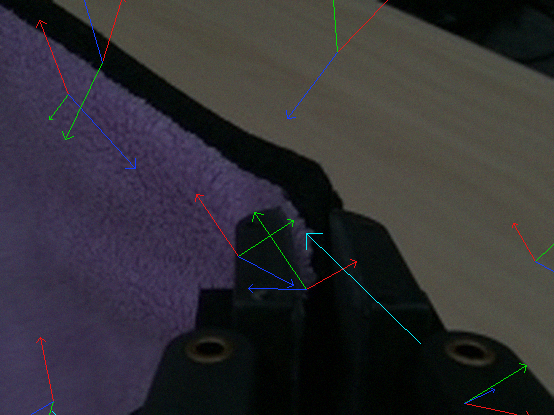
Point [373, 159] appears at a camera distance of 282 millimeters.
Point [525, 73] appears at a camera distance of 334 millimeters.
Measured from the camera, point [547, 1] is 1731 millimeters away.
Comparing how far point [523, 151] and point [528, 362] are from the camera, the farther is point [523, 151].
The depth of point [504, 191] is 269 millimeters.
